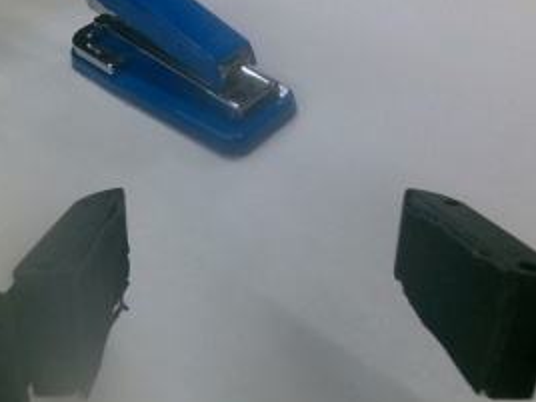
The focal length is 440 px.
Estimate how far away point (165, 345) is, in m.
0.14
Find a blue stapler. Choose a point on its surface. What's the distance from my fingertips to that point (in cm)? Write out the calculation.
Where the fingertips would meet: pixel (257, 214), depth ≈ 11.2 cm
Blue stapler: pixel (157, 51), depth ≈ 21.4 cm
Forward = object depth − fingertip depth = 21.4 − 11.2 = 10.2 cm
Right of the fingertips ≈ -4.1 cm
Down from the fingertips ≈ -7.5 cm
Distance = √(forward² + right² + down²) = √(10.2² + (-4.1)² + (-7.5)²) = 13.3 cm
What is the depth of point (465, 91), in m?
0.21
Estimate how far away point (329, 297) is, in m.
0.15
